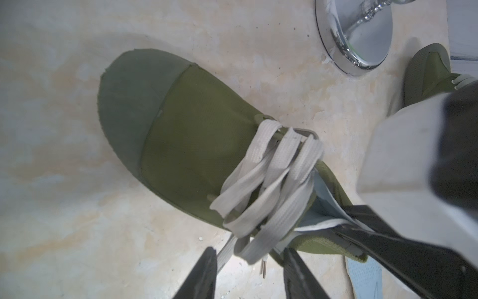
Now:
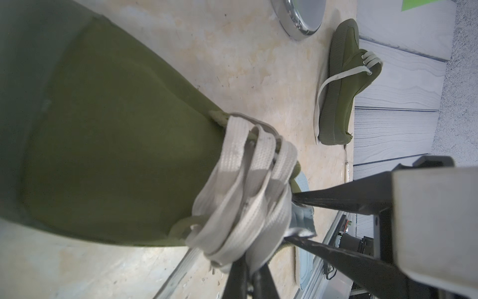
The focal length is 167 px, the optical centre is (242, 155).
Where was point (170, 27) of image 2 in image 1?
[234, 83]
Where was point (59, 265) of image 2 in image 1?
[145, 243]
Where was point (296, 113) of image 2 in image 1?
[357, 147]
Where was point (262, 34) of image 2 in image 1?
[315, 76]
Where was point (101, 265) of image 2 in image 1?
[167, 252]
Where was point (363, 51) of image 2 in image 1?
[455, 76]
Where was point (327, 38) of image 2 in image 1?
[400, 67]
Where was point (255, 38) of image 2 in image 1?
[307, 81]
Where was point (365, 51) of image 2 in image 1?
[457, 75]
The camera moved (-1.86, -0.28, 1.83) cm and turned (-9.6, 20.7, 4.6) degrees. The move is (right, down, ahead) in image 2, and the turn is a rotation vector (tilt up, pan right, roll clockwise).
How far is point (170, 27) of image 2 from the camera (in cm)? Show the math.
Match in image 1: (234, 83)
Lens distortion: small, but non-square pixels can throw off triangulation
Estimated depth ~ 12.6 cm
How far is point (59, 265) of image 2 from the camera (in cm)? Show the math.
Match in image 1: (145, 243)
Lens distortion: small, but non-square pixels can throw off triangulation
Estimated depth ~ 9.4 cm
